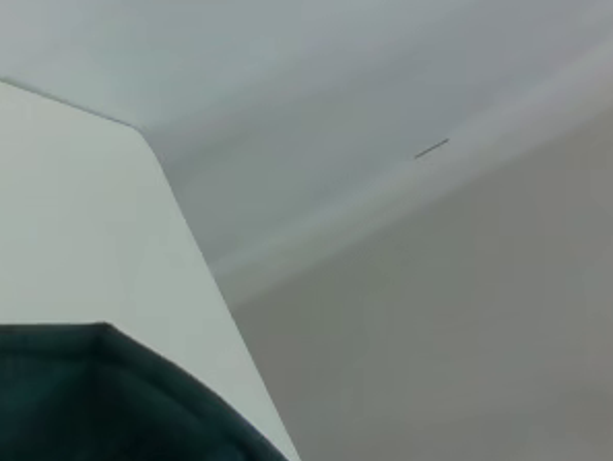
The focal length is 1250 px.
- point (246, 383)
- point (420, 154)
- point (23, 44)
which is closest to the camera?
point (23, 44)

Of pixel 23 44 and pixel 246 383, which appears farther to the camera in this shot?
pixel 246 383

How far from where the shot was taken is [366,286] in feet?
5.314

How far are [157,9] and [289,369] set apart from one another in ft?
3.146

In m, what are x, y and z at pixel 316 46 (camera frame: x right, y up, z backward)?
(0.007, 0.132, -0.915)

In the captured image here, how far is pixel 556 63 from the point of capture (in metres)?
1.246

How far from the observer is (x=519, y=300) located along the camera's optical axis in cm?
159.7

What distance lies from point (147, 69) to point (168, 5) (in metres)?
0.084

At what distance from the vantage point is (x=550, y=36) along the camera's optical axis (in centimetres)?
114.7

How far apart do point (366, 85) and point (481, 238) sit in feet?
1.926

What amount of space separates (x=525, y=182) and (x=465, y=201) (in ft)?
0.241

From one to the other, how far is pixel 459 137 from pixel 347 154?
0.178 meters

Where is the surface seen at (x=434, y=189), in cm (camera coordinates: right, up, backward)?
(15.2, 4.9, -154.7)

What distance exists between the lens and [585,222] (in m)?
1.578

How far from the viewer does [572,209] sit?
157.8 centimetres

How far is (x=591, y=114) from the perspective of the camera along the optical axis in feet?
5.077

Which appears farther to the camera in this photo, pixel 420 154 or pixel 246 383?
pixel 420 154

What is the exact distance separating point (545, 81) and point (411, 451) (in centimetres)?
55.3

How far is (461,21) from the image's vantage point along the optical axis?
1.005 metres

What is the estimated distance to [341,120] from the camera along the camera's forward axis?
111.2cm

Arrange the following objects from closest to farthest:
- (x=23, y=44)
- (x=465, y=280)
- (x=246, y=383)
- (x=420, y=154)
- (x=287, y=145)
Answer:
(x=23, y=44) → (x=246, y=383) → (x=287, y=145) → (x=420, y=154) → (x=465, y=280)

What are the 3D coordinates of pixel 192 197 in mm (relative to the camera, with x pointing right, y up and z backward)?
(-102, 30, -1133)
